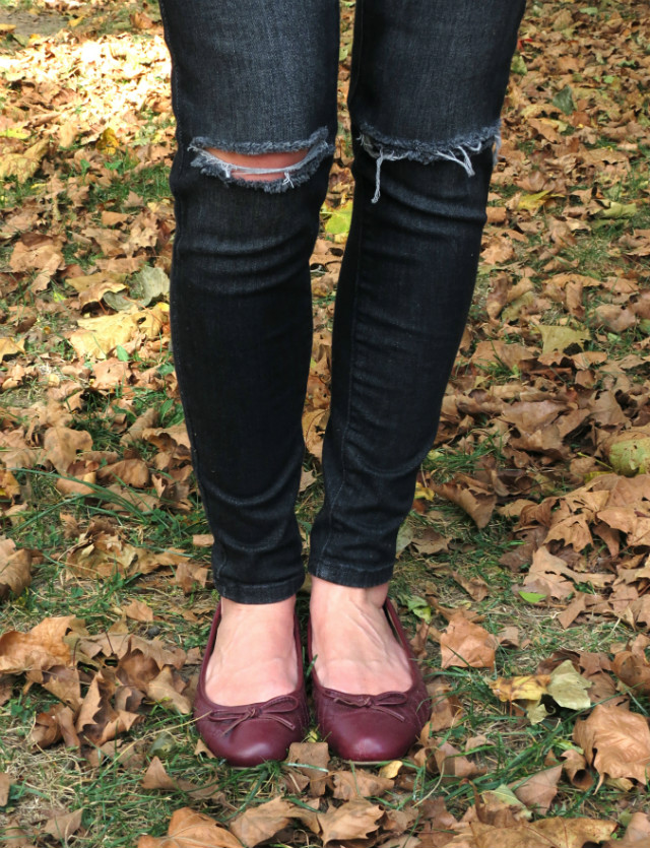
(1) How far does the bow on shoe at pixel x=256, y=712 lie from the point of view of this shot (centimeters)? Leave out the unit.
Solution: 106.1
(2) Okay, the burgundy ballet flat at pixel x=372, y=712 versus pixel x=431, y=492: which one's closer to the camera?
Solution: burgundy ballet flat at pixel x=372, y=712
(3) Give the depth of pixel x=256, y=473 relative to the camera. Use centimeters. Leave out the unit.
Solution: 102.4
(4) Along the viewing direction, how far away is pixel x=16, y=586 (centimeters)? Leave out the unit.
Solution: 122.4
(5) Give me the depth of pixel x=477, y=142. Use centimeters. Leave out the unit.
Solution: 95.8
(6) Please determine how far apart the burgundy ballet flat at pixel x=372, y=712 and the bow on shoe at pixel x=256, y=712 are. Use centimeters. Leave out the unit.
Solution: 9.2
